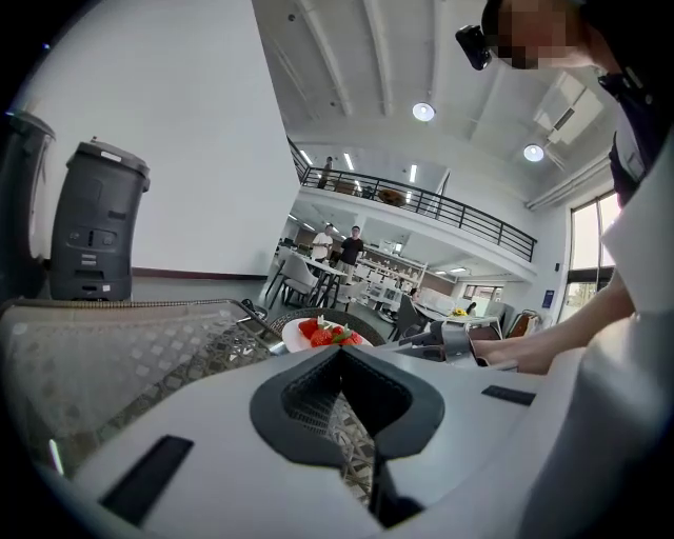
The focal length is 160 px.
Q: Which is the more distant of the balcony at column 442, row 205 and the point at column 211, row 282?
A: the balcony at column 442, row 205
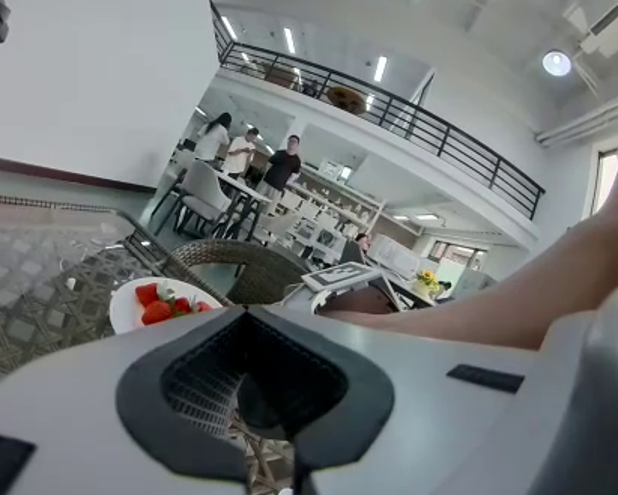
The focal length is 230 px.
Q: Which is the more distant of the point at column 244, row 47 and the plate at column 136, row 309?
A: the point at column 244, row 47
